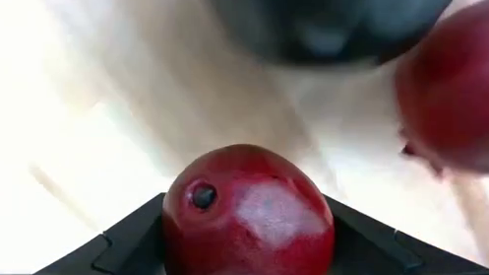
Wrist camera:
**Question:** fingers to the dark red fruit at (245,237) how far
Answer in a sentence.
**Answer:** The gap between the jaw tips and the dark red fruit at (245,237) is about 3.7 centimetres.

